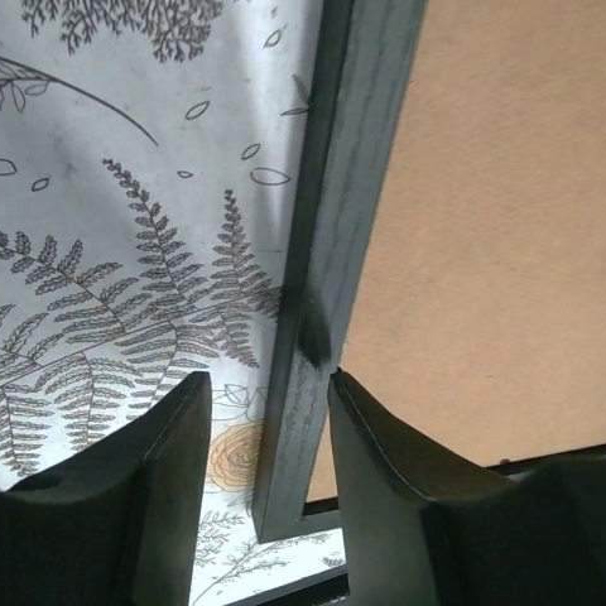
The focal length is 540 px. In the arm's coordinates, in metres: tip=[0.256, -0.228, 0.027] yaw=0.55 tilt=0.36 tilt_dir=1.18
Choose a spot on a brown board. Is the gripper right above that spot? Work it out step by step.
Brown board: at (583, 308)
Spot straight below the gripper: (256, 338)
Gap right in the image ≈ 0.115 m
Gap up in the image ≈ -0.008 m, after correcting for the viewing angle (in raw pixels, the point is above the landing spot)
Image right, in the arm's axes = (cos(yaw), sin(yaw)) = (cos(0.55), sin(0.55)) = (0.853, 0.523)
Image up, in the arm's axes = (-sin(yaw), cos(yaw)) = (-0.523, 0.853)
Move = gap right · image right + gap up · image up = 0.115 · (0.853, 0.523) + (-0.008) · (-0.523, 0.853) = (0.102, 0.053) m
Goal = tip + move = (0.256, -0.228) + (0.102, 0.053) = (0.358, -0.175) m
Distance to move = √(0.102² + 0.053²) = 0.115 m
Lined up (within 0.02 m)? 0.115 ≥ 0.02, so no
